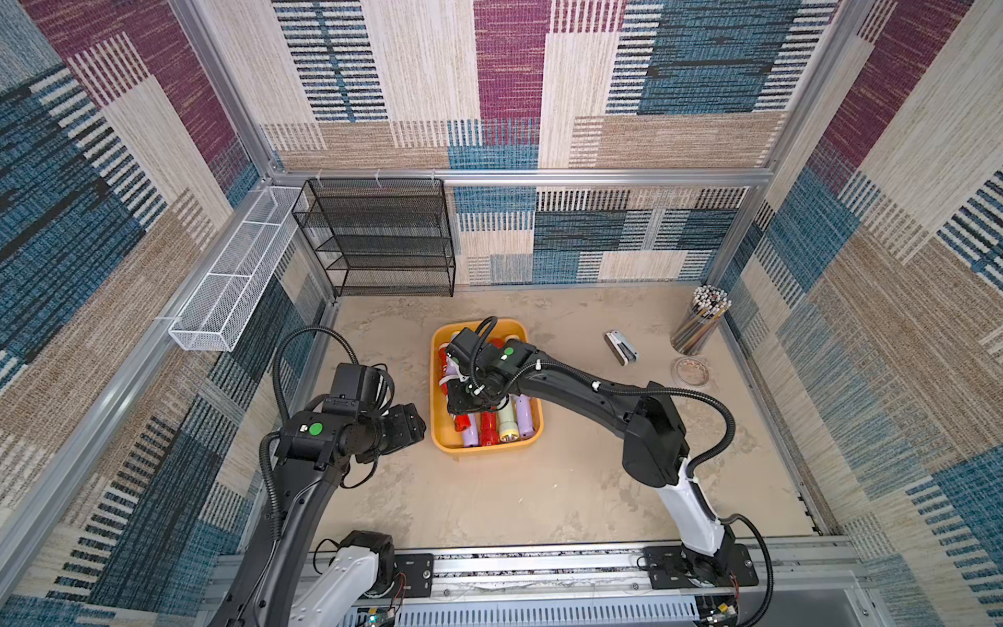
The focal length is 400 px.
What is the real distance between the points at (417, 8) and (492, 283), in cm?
71.4
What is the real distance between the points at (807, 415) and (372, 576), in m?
0.94
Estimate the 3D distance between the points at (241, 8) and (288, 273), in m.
0.56
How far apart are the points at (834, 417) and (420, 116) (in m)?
1.07
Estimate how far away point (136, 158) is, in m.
0.61
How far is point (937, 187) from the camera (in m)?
0.60
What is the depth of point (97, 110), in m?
0.55
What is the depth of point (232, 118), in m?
0.83
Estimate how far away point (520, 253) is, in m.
1.17
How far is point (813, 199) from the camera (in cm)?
84.2
